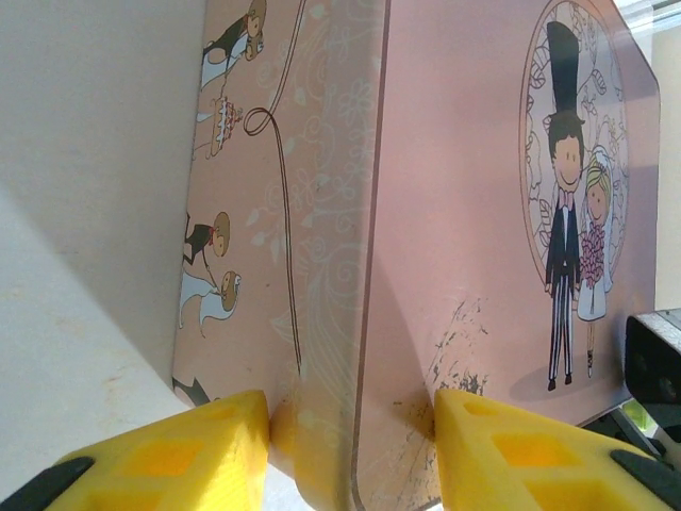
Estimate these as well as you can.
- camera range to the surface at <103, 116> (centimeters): 12.1
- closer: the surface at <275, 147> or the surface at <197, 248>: surface at <275, 147>
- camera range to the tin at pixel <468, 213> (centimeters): 10.4
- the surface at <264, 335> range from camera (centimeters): 10.0
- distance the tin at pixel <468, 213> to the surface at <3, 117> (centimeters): 12.0
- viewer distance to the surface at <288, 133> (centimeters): 9.8
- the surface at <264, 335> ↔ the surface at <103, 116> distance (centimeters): 8.1
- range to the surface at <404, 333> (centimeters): 8.9
